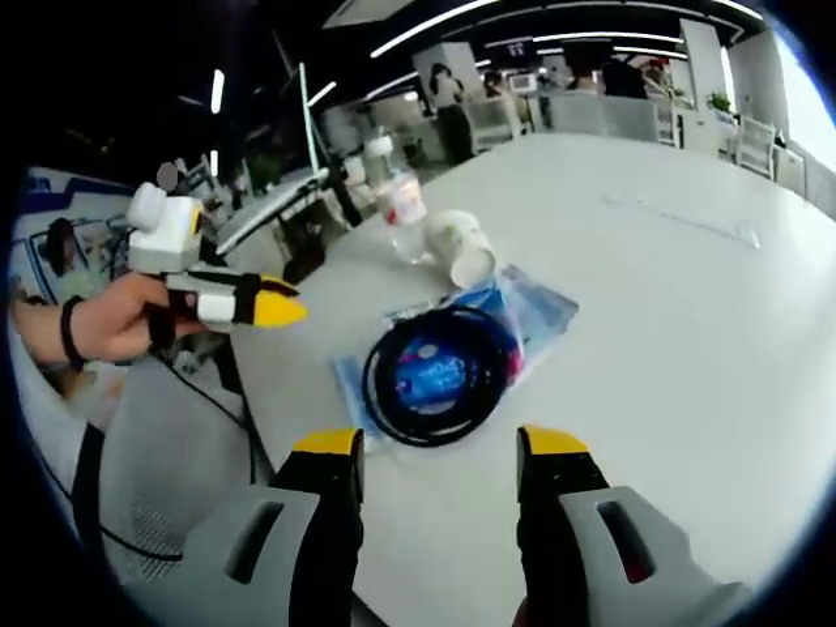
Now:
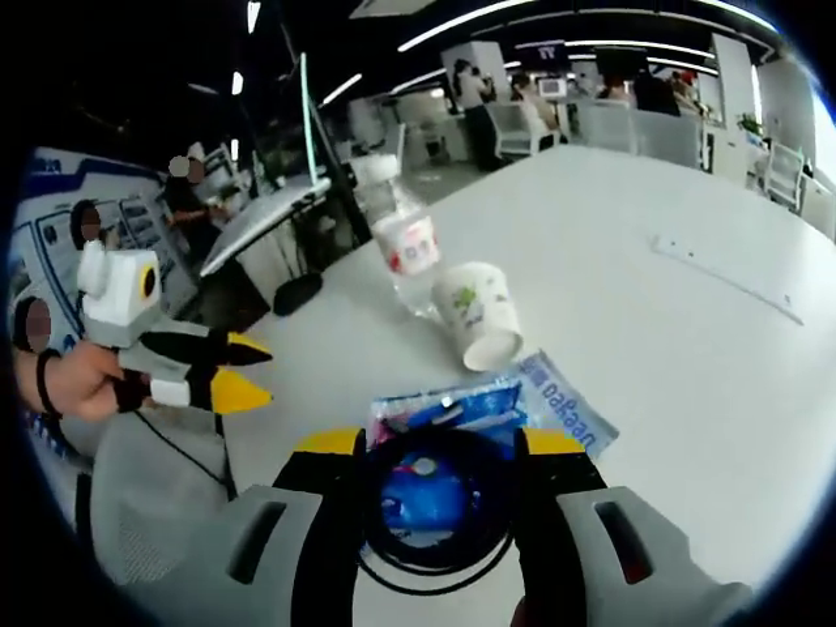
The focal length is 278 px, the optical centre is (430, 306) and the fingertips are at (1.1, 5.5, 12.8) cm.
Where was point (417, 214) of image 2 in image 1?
[407, 178]
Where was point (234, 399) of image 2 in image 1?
[274, 314]
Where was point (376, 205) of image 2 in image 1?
[375, 174]
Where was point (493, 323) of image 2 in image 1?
[470, 243]
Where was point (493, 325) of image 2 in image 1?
[471, 245]
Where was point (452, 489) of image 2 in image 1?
[454, 367]
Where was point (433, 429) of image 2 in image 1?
[434, 313]
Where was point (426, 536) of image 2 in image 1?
[435, 409]
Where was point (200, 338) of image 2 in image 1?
[236, 276]
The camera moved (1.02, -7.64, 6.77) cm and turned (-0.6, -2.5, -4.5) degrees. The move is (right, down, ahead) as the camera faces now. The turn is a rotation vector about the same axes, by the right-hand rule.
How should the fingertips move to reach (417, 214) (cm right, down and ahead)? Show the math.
Same point in image 1: (407, 178)
Lens distortion: too large to triangulate
Depth ≈ 24.8 cm
Right of the camera ≈ -1.2 cm
Down from the camera ≈ -8.5 cm
Offset = (right, down, depth) - fingertips = (-1.2, -8.5, 24.8) - (1.1, 5.5, 12.8) = (-2.3, -14.0, 12.0) cm
Would closing now pinch that exact spot? no
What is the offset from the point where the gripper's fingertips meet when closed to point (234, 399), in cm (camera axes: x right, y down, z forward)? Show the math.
Same point in image 1: (274, 314)
Lens distortion: too large to triangulate
Depth ≈ 15.0 cm
Right of the camera ≈ -13.7 cm
Down from the camera ≈ 6.5 cm
Offset = (right, down, depth) - fingertips = (-13.7, 6.5, 15.0) - (1.1, 5.5, 12.8) = (-14.8, 1.0, 2.2) cm
Would closing now pinch that exact spot? no
